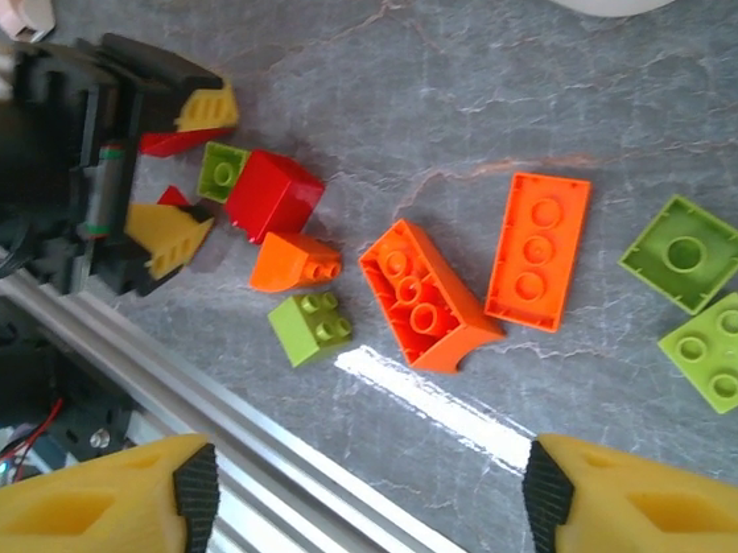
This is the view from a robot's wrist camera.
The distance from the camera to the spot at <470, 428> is 0.248 meters.
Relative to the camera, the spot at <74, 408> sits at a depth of 0.394 meters.
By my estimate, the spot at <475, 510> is 0.247 meters from the camera.
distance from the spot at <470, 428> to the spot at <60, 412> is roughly 0.330 meters
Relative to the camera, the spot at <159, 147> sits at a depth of 0.325 meters.
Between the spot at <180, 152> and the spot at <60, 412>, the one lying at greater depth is the spot at <60, 412>.
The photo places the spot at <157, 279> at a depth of 0.267 meters.
